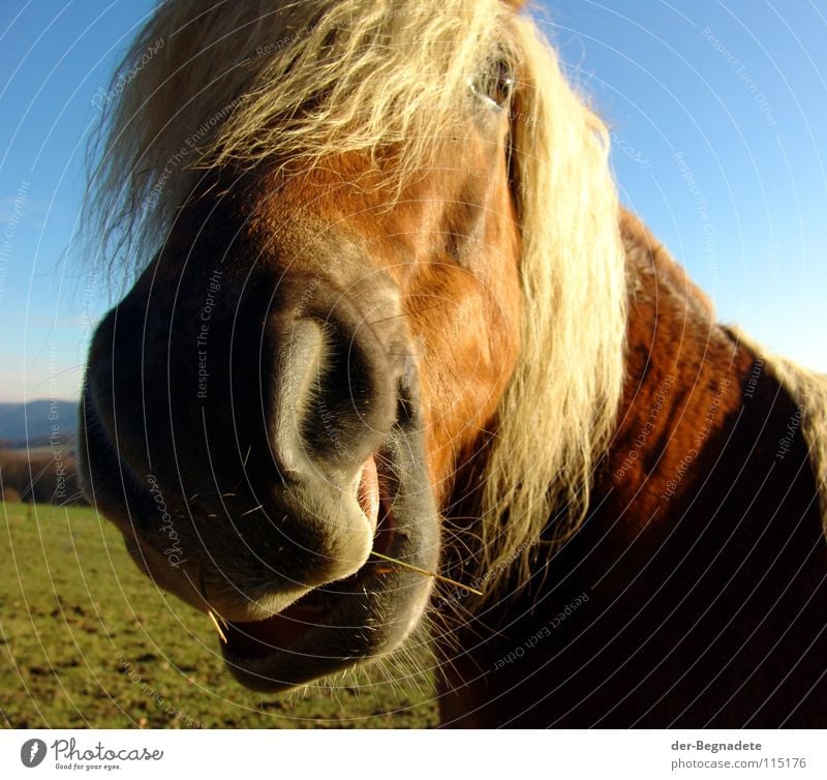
<question>From this vantage point, how far off is point (423, 324)?
A. 0.384 metres B. 0.179 metres C. 1.773 metres D. 0.825 metres</question>
<answer>A</answer>
<question>From this vantage point, how far off is the yellow straw in mouth @ (425, 572)?
A. 0.363 metres B. 0.178 metres</question>
<answer>A</answer>
<question>From this vantage point, how far off is point (238, 130)?
A. 0.816 metres B. 0.387 metres C. 0.087 metres D. 0.184 metres</question>
<answer>B</answer>
<question>From this vantage point, how far off is point (124, 369)?
A. 0.127 metres B. 0.325 metres C. 0.204 metres</question>
<answer>B</answer>
<question>From this vantage point, how far off is point (329, 406)?
A. 1.113 metres B. 0.330 metres C. 2.043 metres D. 0.606 metres</question>
<answer>B</answer>
